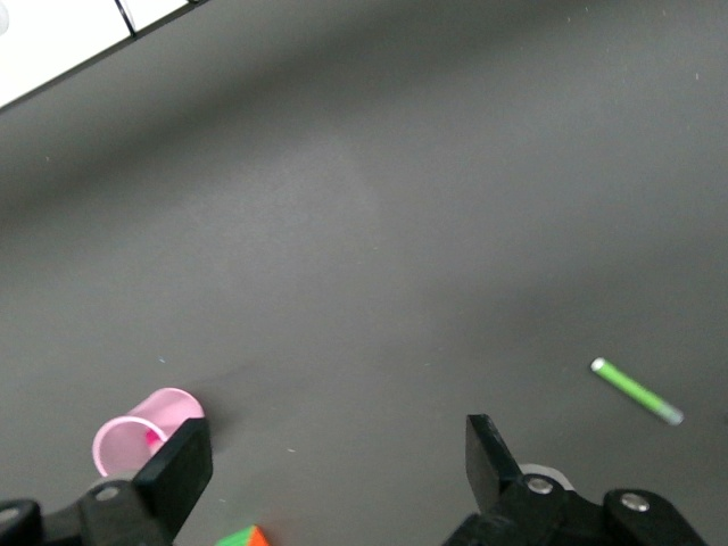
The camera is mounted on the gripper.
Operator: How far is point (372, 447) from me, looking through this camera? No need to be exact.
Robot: The camera is 0.58 metres from point (372, 447).
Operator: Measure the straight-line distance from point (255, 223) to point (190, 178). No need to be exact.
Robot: That's roughly 0.10 metres.
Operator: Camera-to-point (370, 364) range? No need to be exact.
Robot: Point (370, 364) sits about 0.57 metres away.
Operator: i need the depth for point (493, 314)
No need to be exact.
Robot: Around 0.55 metres.
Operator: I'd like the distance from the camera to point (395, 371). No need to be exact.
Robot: Approximately 0.57 metres.
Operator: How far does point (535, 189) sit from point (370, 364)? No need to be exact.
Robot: Approximately 0.30 metres.
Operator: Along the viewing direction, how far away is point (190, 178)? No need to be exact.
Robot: Looks like 0.55 metres.
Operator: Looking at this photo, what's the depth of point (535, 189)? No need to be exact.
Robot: Maybe 0.53 metres.
